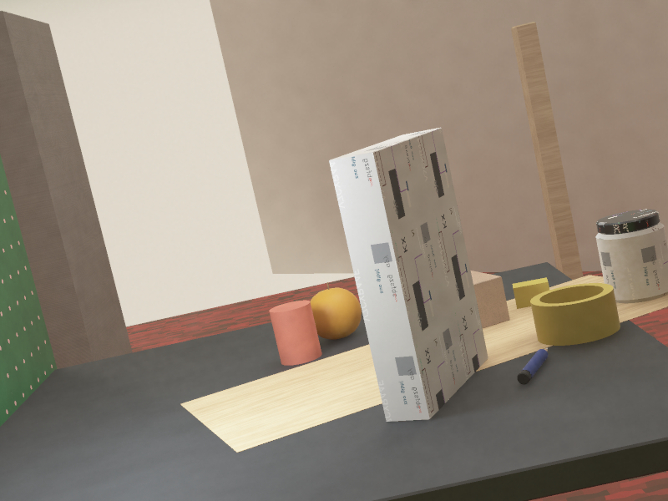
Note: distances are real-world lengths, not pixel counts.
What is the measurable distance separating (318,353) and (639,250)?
1.447ft

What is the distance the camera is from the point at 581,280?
5.000 feet

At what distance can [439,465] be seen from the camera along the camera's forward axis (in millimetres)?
934

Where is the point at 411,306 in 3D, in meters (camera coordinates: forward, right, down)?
(1.055, 0.078, 0.057)

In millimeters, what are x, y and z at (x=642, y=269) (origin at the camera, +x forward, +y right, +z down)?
(1320, 389, 24)

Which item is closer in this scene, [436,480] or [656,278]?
[436,480]

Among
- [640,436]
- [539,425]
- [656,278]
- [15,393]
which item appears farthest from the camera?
[15,393]

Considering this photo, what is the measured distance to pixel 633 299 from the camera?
1331mm

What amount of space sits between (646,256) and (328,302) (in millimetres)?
434

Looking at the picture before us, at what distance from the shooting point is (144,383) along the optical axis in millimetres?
1490

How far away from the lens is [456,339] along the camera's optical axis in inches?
45.29

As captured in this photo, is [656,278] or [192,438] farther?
[656,278]

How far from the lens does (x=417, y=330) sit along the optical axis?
106.0 centimetres

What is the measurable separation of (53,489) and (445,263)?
48.5 centimetres

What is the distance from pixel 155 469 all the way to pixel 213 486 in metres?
0.113

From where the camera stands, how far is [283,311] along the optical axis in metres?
1.400

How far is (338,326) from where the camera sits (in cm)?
146.7
